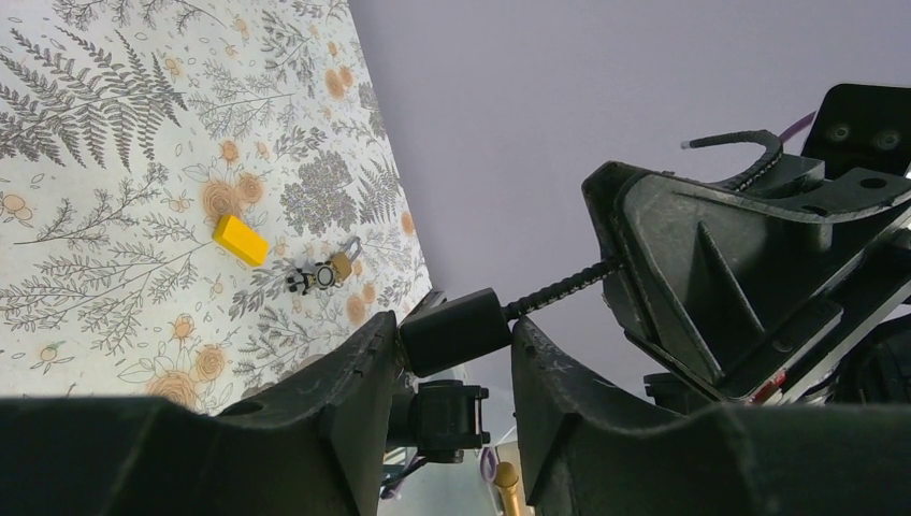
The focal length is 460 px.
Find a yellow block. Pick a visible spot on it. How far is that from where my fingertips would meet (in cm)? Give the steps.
Where the fingertips would meet: pixel (450, 321), depth ~ 14.9 cm
Yellow block: pixel (235, 235), depth ~ 41.2 cm
Ahead = object depth - fingertip depth = 41.2 - 14.9 = 26.3 cm
Right of the fingertips ~ -19.7 cm
Down from the fingertips ~ -4.3 cm
Distance = sqrt(ahead**2 + right**2 + down**2) = sqrt(26.3**2 + (-19.7)**2 + (-4.3)**2) = 33.1 cm
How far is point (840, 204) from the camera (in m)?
0.156
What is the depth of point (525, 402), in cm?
10.3
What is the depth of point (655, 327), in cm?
15.9
